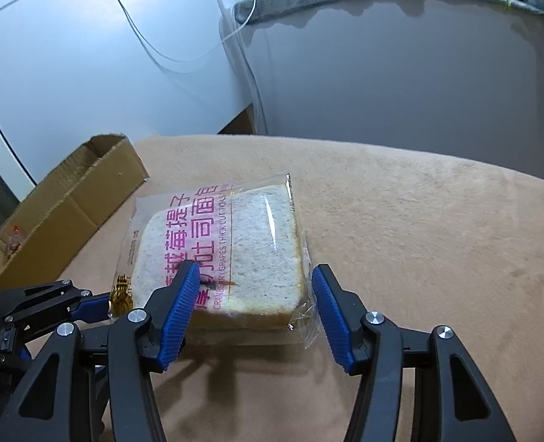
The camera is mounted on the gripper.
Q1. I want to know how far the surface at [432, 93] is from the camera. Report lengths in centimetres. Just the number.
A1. 45.3

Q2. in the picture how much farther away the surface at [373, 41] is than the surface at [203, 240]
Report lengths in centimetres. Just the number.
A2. 31.3

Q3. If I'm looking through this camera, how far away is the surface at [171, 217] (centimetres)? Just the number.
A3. 13.6

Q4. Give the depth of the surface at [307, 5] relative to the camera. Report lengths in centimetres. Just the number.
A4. 43.1

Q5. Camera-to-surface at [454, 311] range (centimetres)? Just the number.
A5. 11.4

